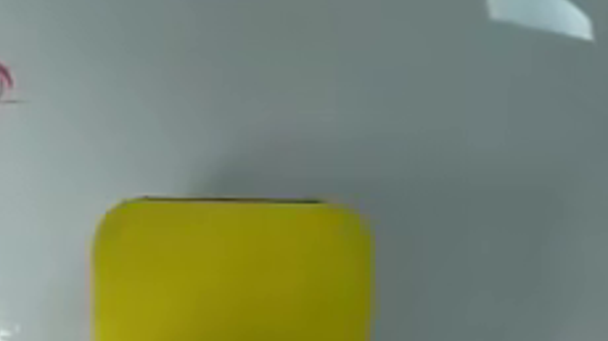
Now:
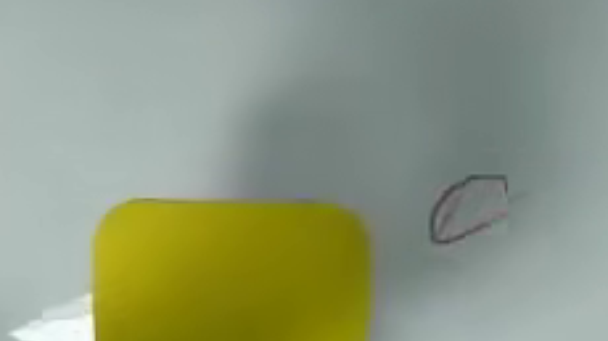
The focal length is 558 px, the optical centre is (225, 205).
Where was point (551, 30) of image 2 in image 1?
out of view
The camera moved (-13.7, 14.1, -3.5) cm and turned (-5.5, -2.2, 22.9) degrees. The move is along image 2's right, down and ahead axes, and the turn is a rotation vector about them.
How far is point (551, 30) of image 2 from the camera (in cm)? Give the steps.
Match in image 1: out of view, so can't triangulate
Estimated depth ≈ 18.4 cm
